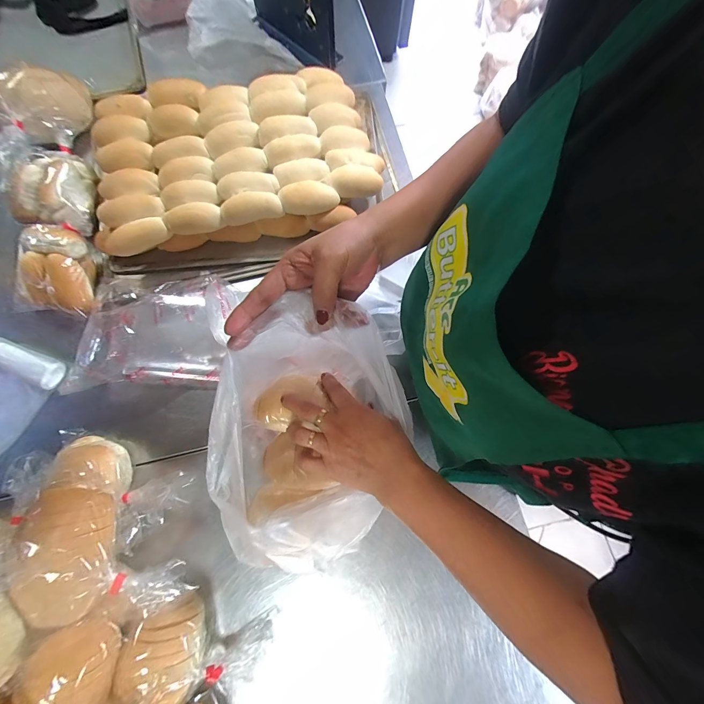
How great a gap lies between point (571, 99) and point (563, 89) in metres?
0.013

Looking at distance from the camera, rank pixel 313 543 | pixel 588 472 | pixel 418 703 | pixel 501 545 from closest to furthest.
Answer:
pixel 588 472 < pixel 501 545 < pixel 313 543 < pixel 418 703

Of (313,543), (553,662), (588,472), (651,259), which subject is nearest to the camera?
(651,259)

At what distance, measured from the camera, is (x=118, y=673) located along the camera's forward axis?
1.120ft

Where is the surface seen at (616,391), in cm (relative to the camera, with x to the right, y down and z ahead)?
(13.0, 1.9, 15.4)

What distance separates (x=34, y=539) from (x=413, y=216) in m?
0.479

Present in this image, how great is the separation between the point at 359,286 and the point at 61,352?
498 millimetres

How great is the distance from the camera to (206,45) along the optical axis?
0.569 meters

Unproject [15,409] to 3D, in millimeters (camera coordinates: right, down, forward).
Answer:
(-490, 84, 458)

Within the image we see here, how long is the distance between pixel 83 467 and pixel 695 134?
0.585 metres

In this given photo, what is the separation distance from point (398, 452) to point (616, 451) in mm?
174

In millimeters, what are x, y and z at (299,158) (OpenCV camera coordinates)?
(-81, -297, 482)

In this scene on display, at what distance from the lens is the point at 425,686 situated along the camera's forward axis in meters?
0.385

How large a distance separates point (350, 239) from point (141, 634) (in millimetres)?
480

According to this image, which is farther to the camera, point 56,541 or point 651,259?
point 56,541

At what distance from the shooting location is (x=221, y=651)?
386mm

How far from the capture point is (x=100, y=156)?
1.487 ft

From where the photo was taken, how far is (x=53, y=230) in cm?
44.8

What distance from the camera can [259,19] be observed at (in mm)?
626

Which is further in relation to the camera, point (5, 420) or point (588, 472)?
point (5, 420)

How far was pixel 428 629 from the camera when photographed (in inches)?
15.65

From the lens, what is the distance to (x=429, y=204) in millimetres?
306

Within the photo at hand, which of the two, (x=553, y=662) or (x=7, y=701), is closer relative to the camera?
(x=553, y=662)
